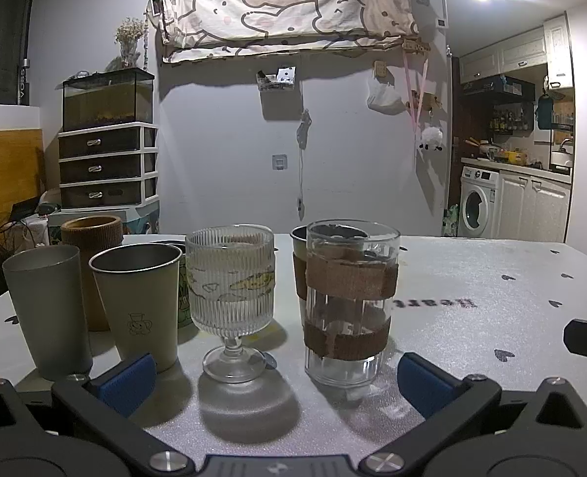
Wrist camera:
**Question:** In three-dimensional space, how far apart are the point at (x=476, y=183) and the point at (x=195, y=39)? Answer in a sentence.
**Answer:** In the real scene, the point at (x=476, y=183) and the point at (x=195, y=39) are separated by 107.8 inches, point to point.

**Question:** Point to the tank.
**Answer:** (x=108, y=101)

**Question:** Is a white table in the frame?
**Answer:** Yes.

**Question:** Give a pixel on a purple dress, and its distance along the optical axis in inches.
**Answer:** I can't spot any purple dress.

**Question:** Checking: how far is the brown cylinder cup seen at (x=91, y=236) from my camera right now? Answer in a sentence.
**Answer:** From the lens, the brown cylinder cup seen at (x=91, y=236) is about 13.5 inches away.

